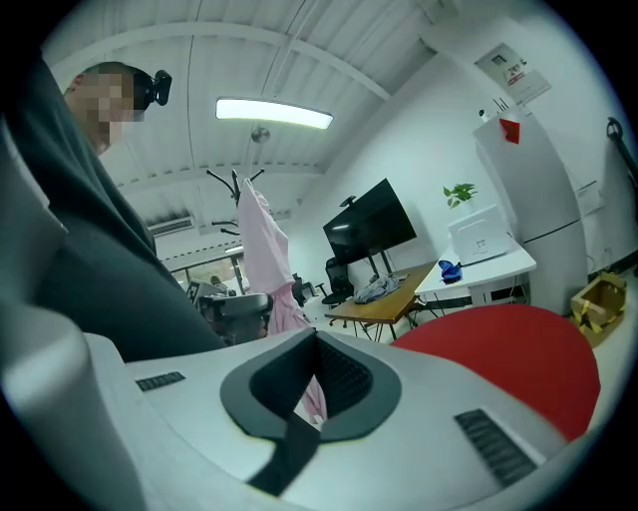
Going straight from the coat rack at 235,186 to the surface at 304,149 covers 1.93 m.
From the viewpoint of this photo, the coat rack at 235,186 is 0.71 m away.
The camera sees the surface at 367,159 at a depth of 1.89 m.
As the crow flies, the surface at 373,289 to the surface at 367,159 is 1.88 m.
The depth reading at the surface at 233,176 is 0.72 m.
